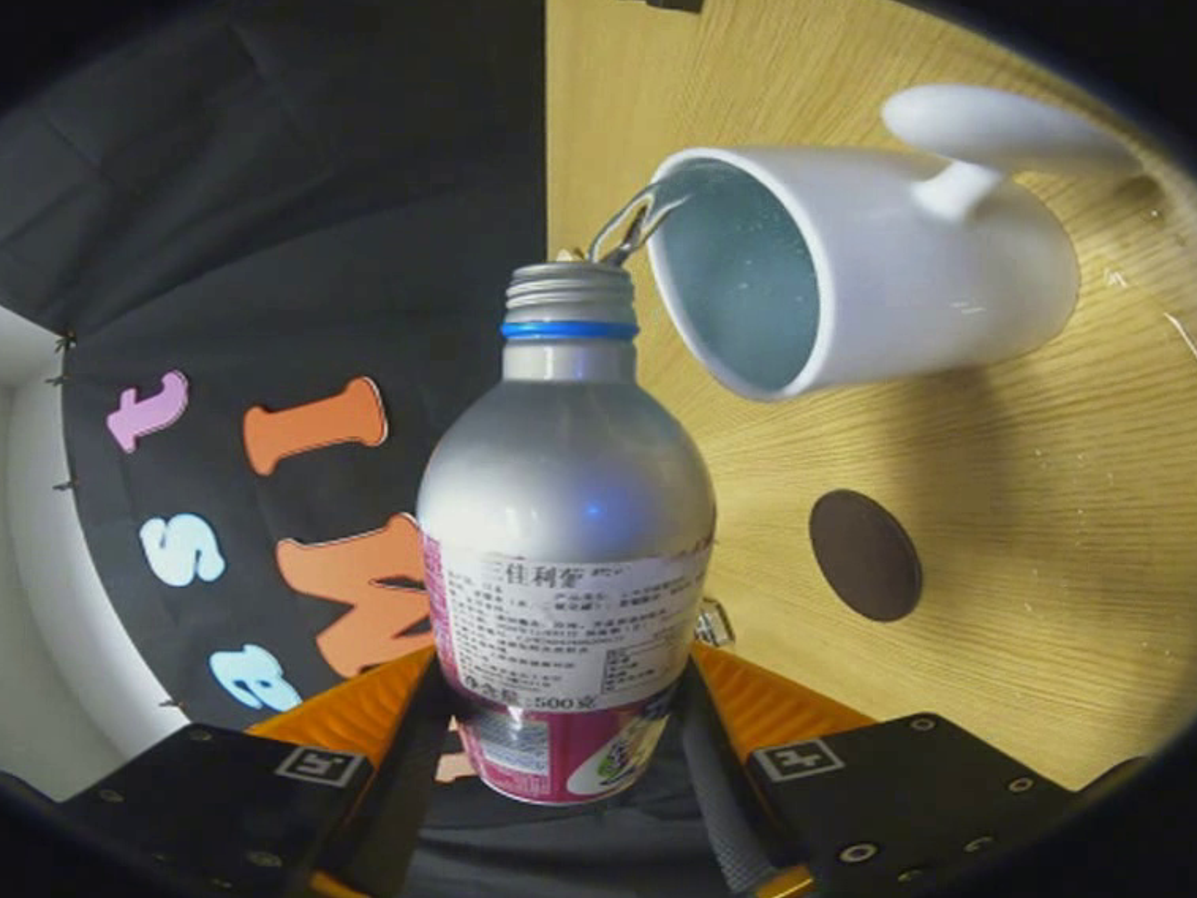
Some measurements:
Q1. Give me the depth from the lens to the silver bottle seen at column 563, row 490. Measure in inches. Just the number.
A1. 3.6

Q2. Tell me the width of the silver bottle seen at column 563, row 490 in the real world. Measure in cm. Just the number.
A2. 6.0

